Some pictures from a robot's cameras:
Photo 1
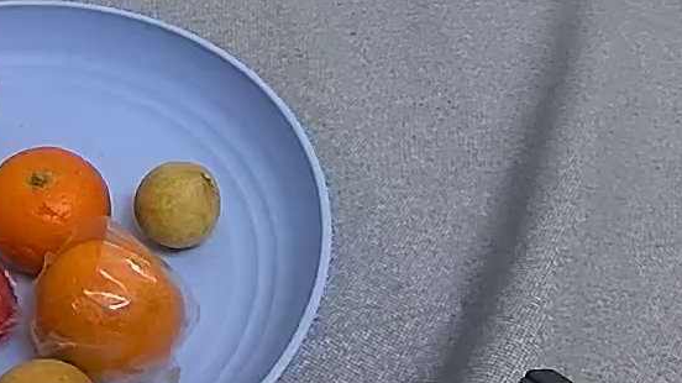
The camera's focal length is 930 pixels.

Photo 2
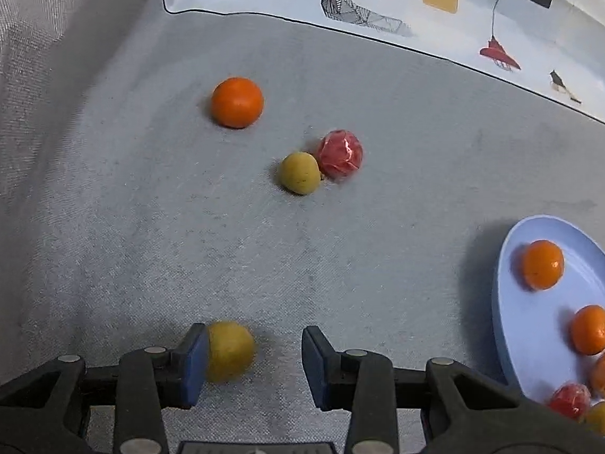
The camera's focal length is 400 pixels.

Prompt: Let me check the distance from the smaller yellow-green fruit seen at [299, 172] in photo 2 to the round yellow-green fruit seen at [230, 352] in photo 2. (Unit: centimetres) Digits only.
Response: 12.1

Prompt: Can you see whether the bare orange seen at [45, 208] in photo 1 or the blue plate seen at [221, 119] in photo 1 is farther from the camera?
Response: blue plate

